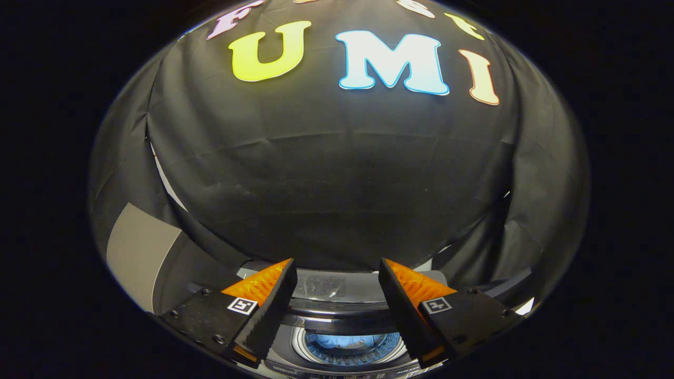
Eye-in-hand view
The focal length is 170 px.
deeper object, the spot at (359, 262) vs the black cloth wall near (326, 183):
The spot at (359, 262).
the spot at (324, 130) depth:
53 centimetres.
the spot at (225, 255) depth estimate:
85 centimetres.
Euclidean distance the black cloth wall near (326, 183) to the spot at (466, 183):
60 centimetres.
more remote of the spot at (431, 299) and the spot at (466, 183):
The spot at (466, 183).
